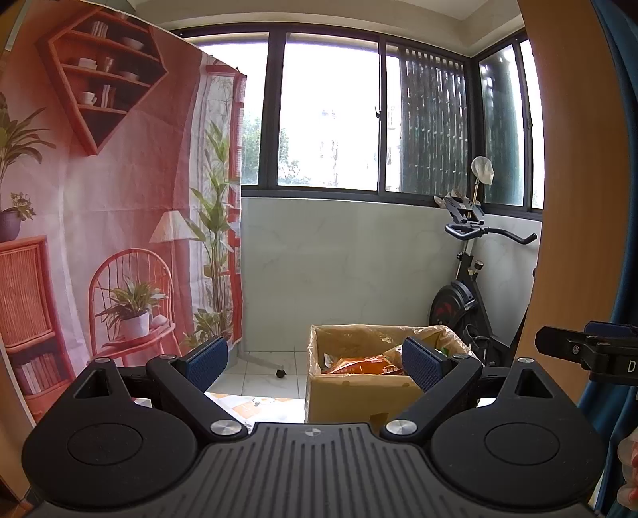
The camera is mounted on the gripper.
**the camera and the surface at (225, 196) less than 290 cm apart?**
Yes

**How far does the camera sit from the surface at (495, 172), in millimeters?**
1516

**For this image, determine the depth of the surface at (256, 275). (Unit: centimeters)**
158.3

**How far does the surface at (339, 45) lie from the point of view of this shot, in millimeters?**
1487

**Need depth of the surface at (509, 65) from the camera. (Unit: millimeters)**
1187

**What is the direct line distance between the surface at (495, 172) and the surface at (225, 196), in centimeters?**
156.2

